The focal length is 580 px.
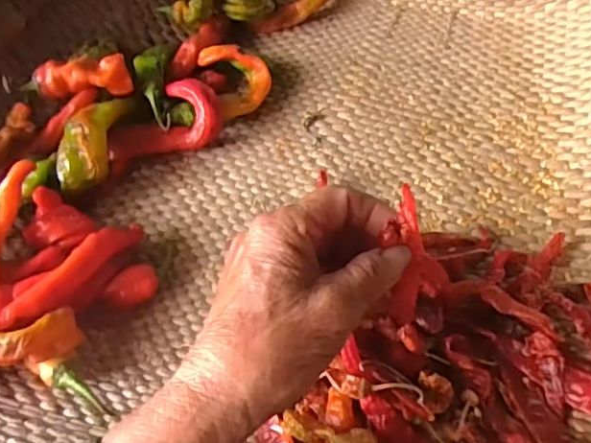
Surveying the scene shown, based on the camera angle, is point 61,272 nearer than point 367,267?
No

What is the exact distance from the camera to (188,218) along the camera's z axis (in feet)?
1.452

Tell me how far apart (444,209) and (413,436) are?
182 millimetres

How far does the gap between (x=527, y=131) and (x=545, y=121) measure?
0.071 feet

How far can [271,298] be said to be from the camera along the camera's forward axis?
0.232 metres

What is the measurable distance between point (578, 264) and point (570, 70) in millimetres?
217

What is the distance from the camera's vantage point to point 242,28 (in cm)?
57.4

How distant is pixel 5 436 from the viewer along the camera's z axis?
32.5 centimetres

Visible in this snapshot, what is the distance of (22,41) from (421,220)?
34.6 cm

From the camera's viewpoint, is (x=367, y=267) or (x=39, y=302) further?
(x=39, y=302)

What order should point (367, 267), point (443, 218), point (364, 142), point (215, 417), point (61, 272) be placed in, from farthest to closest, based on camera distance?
point (364, 142)
point (443, 218)
point (61, 272)
point (367, 267)
point (215, 417)

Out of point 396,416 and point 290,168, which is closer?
point 396,416

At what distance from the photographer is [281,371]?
223 mm

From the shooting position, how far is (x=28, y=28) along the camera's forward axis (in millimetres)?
470

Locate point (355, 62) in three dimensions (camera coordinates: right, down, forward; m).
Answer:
(0.057, -0.152, 0.555)

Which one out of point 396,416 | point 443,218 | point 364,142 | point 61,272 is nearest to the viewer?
point 396,416

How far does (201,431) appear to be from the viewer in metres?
0.212

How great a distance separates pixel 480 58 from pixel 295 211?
0.391 meters

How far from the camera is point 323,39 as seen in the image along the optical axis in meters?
0.580

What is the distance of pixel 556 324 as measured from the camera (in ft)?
1.252

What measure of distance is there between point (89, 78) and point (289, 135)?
163 millimetres

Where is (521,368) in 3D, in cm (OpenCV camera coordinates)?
(13.9, 9.1, 35.7)

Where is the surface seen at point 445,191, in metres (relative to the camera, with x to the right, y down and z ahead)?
(0.117, -0.024, 0.451)
